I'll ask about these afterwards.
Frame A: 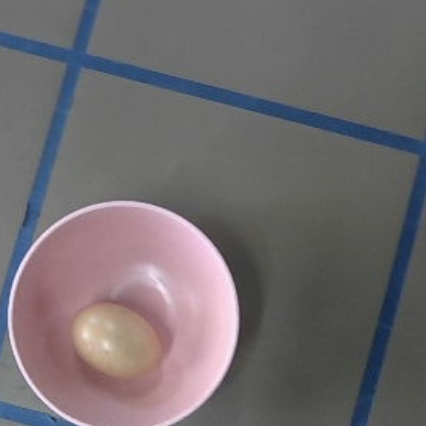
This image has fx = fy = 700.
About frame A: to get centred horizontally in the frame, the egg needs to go right.
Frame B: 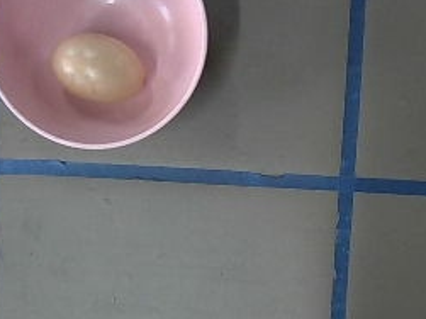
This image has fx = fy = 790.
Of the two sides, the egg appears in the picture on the left.
